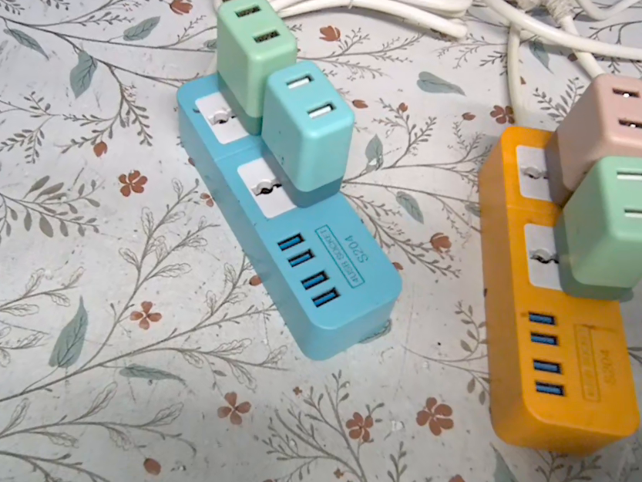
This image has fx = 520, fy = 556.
Query: To make the orange power strip @ (562, 404) bump the teal plug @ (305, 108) by a sideways shove, should the shove go rightward or leftward, as the camera sees it?
Result: leftward
Query: In the camera's image, would moving the teal plug straight to the right head it toward the orange power strip @ (562, 404)?
Result: yes
